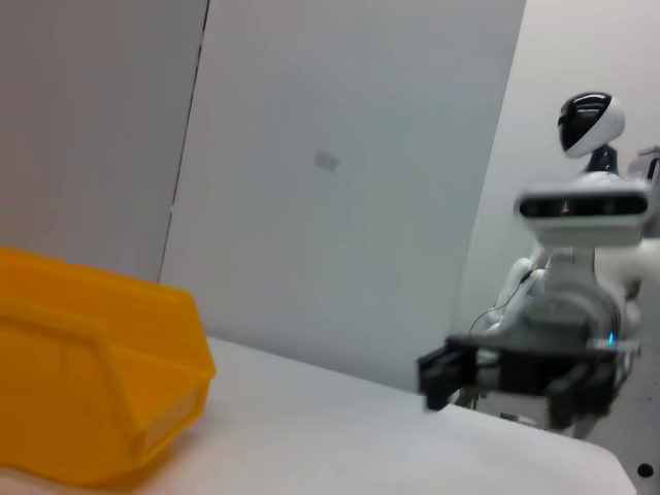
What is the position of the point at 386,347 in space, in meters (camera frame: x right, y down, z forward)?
(0.083, 0.128, 0.827)

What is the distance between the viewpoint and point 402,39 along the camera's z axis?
31.13 inches

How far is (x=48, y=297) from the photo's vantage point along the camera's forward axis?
54.3cm

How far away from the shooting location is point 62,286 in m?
0.54

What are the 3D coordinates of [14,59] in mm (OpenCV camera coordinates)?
(-256, -159, 527)

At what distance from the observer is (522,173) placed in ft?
7.98

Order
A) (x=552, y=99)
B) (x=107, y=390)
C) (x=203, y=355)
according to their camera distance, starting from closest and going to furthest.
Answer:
(x=107, y=390) → (x=203, y=355) → (x=552, y=99)

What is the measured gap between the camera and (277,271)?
33.32 inches

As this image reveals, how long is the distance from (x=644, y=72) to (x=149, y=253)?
212.4cm

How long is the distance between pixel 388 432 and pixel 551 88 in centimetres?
207.6

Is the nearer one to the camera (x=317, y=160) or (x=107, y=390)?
(x=107, y=390)

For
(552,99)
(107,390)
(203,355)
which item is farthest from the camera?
(552,99)

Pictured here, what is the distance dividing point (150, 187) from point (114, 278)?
0.942 feet

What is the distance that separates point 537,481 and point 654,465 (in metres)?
1.58

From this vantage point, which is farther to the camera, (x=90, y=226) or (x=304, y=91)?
(x=304, y=91)

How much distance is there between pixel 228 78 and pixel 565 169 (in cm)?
188.4

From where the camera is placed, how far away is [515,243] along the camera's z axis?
245.7 centimetres

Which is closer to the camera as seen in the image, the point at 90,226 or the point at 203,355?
the point at 203,355

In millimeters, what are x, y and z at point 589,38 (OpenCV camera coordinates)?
(978, -779, 2330)

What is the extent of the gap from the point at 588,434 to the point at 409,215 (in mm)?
1440

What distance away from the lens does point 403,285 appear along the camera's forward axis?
0.82 m

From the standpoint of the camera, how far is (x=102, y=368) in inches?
15.66

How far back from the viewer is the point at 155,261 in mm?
861
